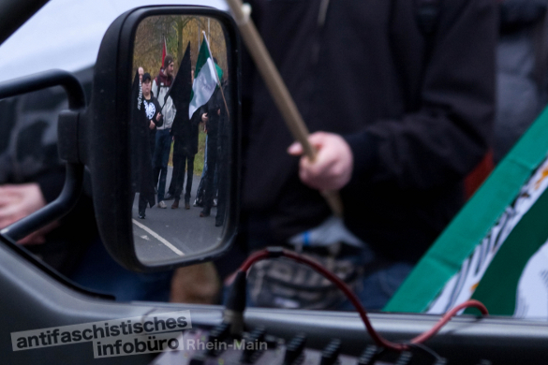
Input: What depth would a depth sensor at the camera report for the surface at (147, 186) (feet)? Answer in JSON.
Output: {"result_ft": 4.2}
Input: Find the depth of the black mirror housing. [feet] Answer in JSON.
Output: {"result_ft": 4.0}
Input: Depth estimate for the mirror glass, please. [feet] Answer in JSON.
Output: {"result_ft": 4.3}
Input: How far would I have to move to get from the mirror glass at pixel (179, 137) to the black mirror housing at pixel (116, 137) in a straight line (feet)? Answer in JSON.
Output: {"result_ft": 0.4}
Input: Is the surface at (127, 143) at less than 2 feet from the camera? Answer in JSON.
Output: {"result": false}
